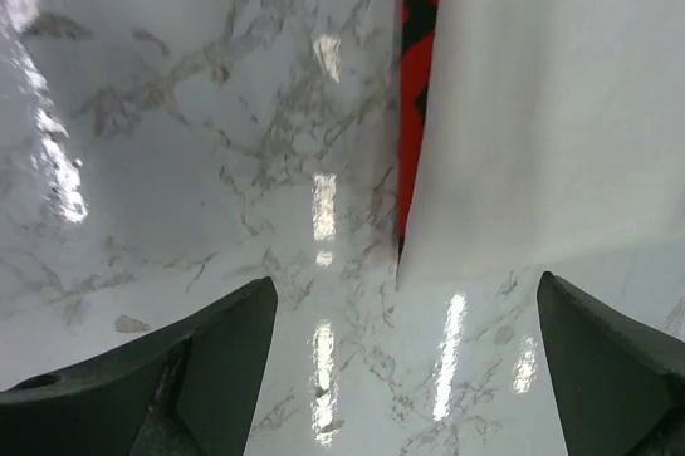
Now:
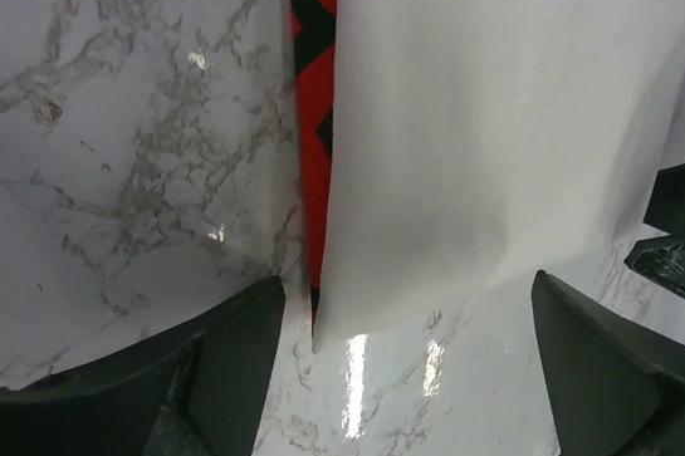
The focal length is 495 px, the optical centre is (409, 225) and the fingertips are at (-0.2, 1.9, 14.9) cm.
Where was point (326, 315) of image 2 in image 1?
[406, 265]
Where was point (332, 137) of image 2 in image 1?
[426, 108]
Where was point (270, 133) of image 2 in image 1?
[378, 102]
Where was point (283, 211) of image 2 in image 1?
[382, 168]
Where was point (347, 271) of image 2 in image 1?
[425, 231]
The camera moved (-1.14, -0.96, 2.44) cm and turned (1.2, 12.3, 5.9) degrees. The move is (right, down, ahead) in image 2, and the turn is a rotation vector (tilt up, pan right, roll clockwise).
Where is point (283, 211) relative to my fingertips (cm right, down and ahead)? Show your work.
Same point in image 1: (382, 168)
Lens distortion: small
Without the rotation = (382, 168) rotated by (-1.2, -12.3, -5.9) degrees = (267, 185)
Parallax in y = 185 − 211 = -26 px
Pixels from centre = 185 − 225 = -40 px
Depth = (focal length × move down − pixels from centre × move ahead) ÷ parallax = (495 × (-0.96) − (-40) × 2.44) ÷ (-26) = (-475.2 − (-97.6)) ÷ (-26) = -377.6 ÷ (-26) = 14.5 cm
Right of the camera = (x − centre x) × depth ÷ focal length = (283 − 409) × 14.5 ÷ 495 = -3.7 cm
Down from the camera = (y − centre y) × depth ÷ focal length = (211 − 225) × 14.5 ÷ 495 = -0.4 cm
From the fingertips = (right, down, depth) − fingertips = (-3.7, -0.4, 14.5) − (-0.2, 1.9, 14.9) = (-3.5, -2.3, -0.4) cm
Between the fingers? maybe
